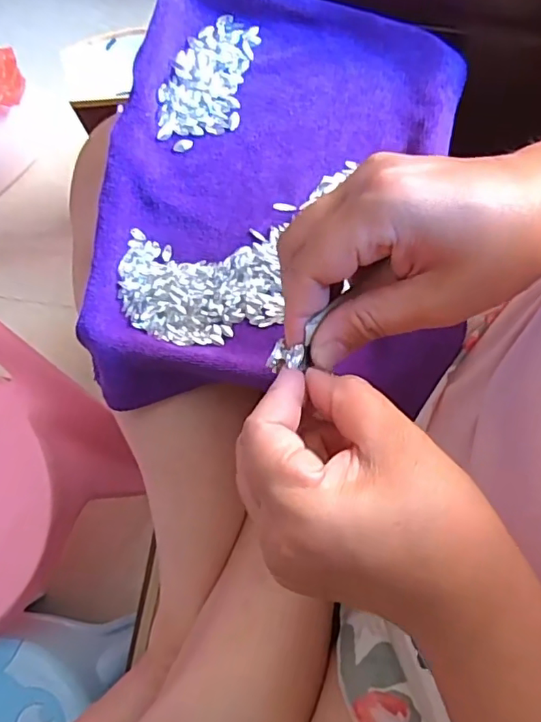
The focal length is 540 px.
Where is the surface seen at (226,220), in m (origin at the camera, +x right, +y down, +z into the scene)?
(-0.025, -0.086, 0.339)

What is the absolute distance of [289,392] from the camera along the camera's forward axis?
223 mm

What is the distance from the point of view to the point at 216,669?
1.041ft

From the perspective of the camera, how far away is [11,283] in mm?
1022

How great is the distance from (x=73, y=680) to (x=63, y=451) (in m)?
0.263

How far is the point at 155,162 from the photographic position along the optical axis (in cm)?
33.8

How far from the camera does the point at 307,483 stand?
18.0 centimetres

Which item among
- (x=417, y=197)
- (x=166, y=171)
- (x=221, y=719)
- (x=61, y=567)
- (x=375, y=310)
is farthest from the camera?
(x=61, y=567)

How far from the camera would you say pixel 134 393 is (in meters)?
0.350

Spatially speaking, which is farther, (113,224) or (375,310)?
(113,224)

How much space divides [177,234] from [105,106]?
0.493m

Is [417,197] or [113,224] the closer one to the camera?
[417,197]

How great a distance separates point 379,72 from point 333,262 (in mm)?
213

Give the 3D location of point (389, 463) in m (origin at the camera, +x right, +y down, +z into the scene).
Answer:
(0.043, 0.036, 0.188)

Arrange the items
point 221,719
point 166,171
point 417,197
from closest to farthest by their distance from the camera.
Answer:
point 417,197 → point 221,719 → point 166,171

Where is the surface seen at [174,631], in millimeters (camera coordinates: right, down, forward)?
(-70, 203, 409)

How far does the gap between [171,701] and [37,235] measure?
94.1cm

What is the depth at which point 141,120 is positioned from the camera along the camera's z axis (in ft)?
1.107

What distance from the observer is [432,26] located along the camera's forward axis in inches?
13.99

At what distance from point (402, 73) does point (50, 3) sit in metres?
1.174

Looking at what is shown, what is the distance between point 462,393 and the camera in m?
0.308

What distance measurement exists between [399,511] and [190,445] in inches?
8.74

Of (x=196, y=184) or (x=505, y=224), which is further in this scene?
(x=196, y=184)
